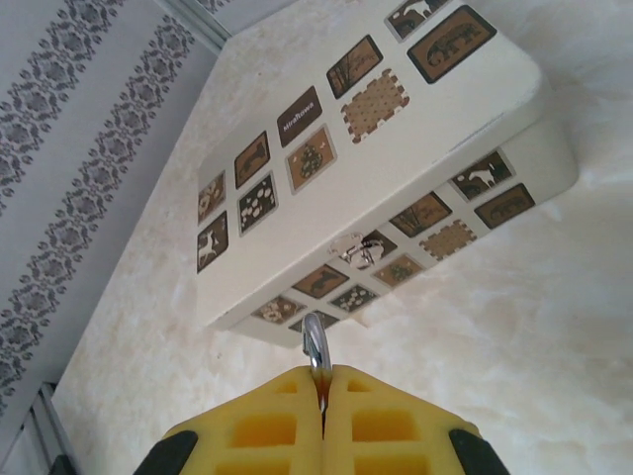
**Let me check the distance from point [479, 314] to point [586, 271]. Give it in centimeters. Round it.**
Close to 6 cm.

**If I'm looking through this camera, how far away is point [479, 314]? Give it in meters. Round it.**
The depth is 0.23 m.

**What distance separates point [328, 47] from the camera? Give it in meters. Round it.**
Around 0.29 m.

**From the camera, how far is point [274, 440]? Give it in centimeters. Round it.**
Around 7 cm.

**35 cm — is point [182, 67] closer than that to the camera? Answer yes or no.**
No

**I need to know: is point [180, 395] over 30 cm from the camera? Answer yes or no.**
Yes

